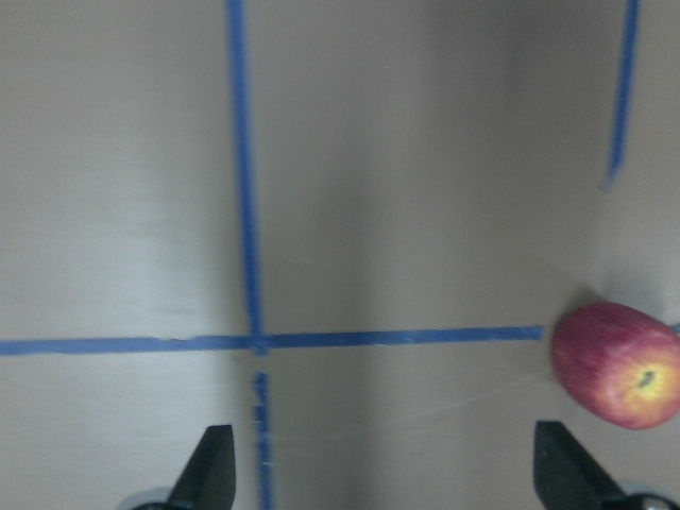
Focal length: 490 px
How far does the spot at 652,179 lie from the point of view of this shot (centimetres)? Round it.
About 34 centimetres
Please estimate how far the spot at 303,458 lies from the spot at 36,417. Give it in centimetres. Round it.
About 18 centimetres
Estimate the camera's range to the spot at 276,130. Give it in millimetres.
About 301 millimetres
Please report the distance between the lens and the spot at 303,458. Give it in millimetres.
About 352 millimetres
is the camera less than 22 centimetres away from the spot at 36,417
No
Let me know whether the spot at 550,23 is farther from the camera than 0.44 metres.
No
